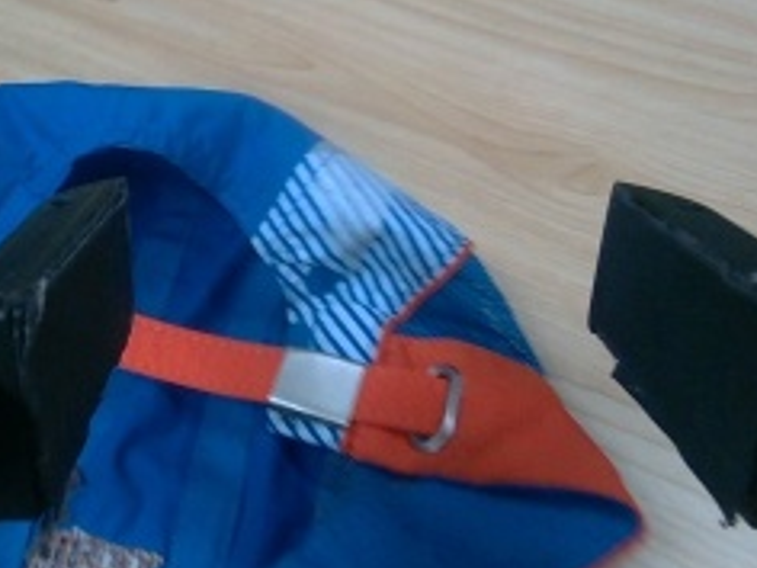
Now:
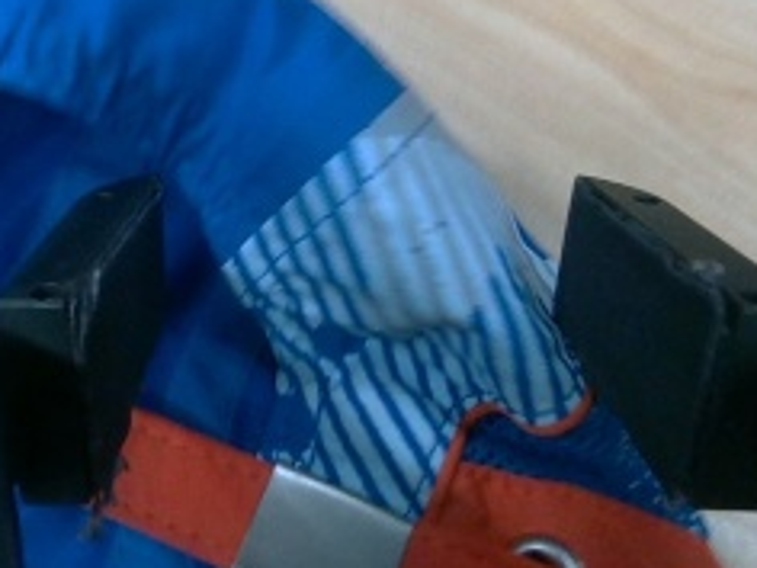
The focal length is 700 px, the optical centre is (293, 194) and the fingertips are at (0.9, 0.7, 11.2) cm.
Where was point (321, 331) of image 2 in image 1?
[310, 272]
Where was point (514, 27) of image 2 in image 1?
[402, 134]
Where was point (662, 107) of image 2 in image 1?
[494, 166]
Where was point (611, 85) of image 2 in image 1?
[463, 157]
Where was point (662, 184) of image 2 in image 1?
[498, 207]
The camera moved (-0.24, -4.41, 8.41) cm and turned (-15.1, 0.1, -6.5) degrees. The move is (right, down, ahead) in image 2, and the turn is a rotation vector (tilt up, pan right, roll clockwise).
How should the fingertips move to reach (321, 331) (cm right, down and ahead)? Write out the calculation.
In image 1: (310, 272)
Lens distortion: small
Corrected for the turn = (310, 272) rotated by (15.1, -0.1, 6.5) degrees = (310, 88)
Shift in y = 88 - 331 = -243 px
Pixels from centre = 88 - 194 = -106 px
Depth = (focal length * move down - pixels from centre * move ahead) / shift = (700 * (-4.41) - (-106) * 8.41) / (-243) = (-3087 - (-891.46)) / (-243) = -2195.54 / (-243) = 9.0 cm
Right of the camera = (x - centre x) * depth / focal length = (321 - 293) * 9.0 / 700 = 0.4 cm
Down from the camera = (y - centre y) * depth / focal length = (331 - 194) * 9.0 / 700 = 1.8 cm
Offset = (right, down, depth) - fingertips = (0.4, 1.8, 9.0) - (0.9, 0.7, 11.2) = (-0.5, 1.1, -2.2) cm
If I closed now, would that point be between the fingertips? yes
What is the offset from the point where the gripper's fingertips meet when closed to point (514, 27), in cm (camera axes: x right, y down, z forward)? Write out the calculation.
In image 1: (402, 134)
Lens distortion: small
Corrected for the turn = (402, 134) rotated by (15.1, -0.1, 6.5) degrees = (424, -46)
Shift in x = 424 - 514 = -90 px
Pixels from centre = 424 - 293 = 131 px
Depth = (focal length * move right - pixels from centre * move ahead) / shift = (700 * (-0.24) - 131 * 8.41) / (-90) = (-168 - 1101.71) / (-90) = -1269.71 / (-90) = 14.1 cm
Right of the camera = (x - centre x) * depth / focal length = (514 - 293) * 14.1 / 700 = 4.5 cm
Down from the camera = (y - centre y) * depth / focal length = (27 - 194) * 14.1 / 700 = -3.4 cm
Offset = (right, down, depth) - fingertips = (4.5, -3.4, 14.1) - (0.9, 0.7, 11.2) = (3.6, -4.1, 2.9) cm
If I closed now, would that point be between the fingertips? no
